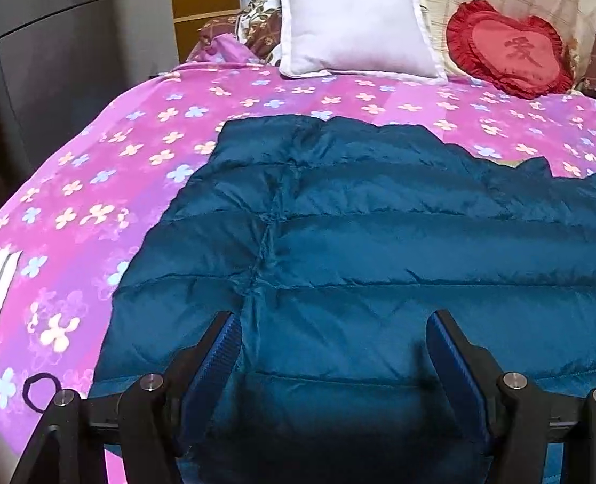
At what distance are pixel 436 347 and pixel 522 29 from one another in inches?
44.96

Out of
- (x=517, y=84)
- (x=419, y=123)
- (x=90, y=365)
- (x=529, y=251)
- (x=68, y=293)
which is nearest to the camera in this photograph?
(x=529, y=251)

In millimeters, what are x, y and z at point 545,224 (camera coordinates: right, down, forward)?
(161, -10, 170)

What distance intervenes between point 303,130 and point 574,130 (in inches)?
26.23

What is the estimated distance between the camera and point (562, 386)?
4.26 inches

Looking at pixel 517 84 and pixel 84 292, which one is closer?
pixel 84 292

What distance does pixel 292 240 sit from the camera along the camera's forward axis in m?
0.203

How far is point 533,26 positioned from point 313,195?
111.2 cm

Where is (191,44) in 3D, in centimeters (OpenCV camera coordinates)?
(-47.8, -83.0, 116.6)

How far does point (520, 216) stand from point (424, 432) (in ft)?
0.490

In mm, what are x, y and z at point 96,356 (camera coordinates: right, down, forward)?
(-169, 95, 223)

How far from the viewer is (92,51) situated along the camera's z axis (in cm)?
94.2

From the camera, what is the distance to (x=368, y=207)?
0.666ft

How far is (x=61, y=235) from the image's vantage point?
33.5cm

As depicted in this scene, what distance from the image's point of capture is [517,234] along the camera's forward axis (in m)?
0.165

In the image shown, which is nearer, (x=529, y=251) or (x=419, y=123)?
(x=529, y=251)

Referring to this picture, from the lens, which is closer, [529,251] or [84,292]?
[529,251]

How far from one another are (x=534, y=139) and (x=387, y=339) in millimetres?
544

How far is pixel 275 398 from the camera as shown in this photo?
0.140 m

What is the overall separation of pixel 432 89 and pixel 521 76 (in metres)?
0.408

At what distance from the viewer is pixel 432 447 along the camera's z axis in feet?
0.358

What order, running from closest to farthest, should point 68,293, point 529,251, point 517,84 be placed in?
point 529,251, point 68,293, point 517,84

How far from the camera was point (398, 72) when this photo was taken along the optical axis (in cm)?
69.4
